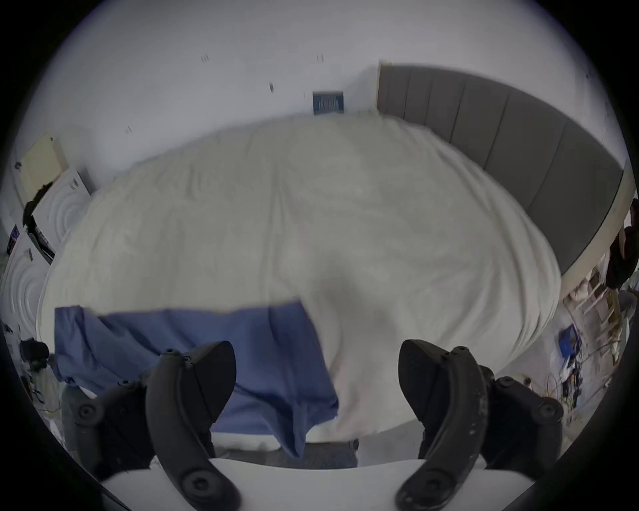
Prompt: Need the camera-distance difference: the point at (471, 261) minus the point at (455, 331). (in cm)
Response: ~5.4 centimeters

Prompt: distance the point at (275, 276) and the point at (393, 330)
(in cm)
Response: ~16.0 centimeters

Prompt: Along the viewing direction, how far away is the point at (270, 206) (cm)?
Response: ~32.5 centimeters

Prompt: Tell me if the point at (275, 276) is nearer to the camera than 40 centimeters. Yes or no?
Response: yes

